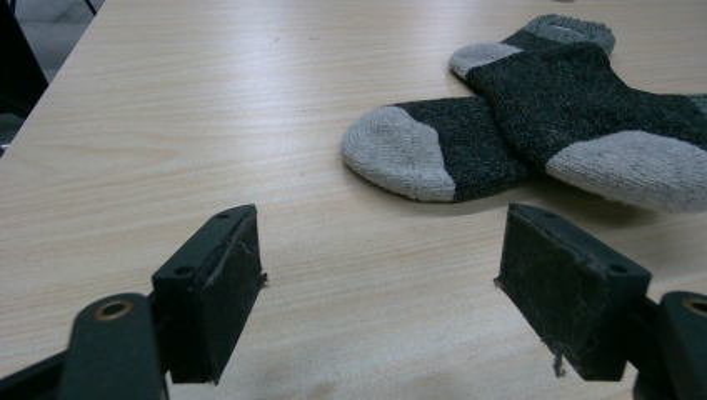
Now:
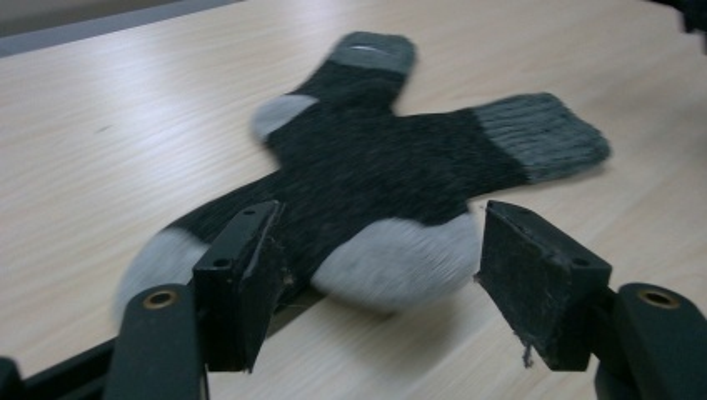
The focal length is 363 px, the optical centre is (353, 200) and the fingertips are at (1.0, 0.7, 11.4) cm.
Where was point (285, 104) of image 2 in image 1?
[493, 47]
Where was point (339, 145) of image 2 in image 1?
[555, 83]
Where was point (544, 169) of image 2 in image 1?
out of view
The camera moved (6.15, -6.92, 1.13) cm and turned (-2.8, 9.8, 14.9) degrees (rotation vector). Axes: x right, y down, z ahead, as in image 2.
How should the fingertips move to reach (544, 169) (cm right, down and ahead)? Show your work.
In image 1: out of view, so can't triangulate
Depth by eye ≈ 24.4 cm
Right of the camera = (x - centre x) × depth / focal length = (544 - 353) × 24.4 / 363 = 12.8 cm
Down from the camera = (y - centre y) × depth / focal length = (169 - 200) × 24.4 / 363 = -2.1 cm
Offset = (right, down, depth) - fingertips = (12.8, -2.1, 24.4) - (1.0, 0.7, 11.4) = (11.8, -2.8, 13.0) cm
Between the fingers? no
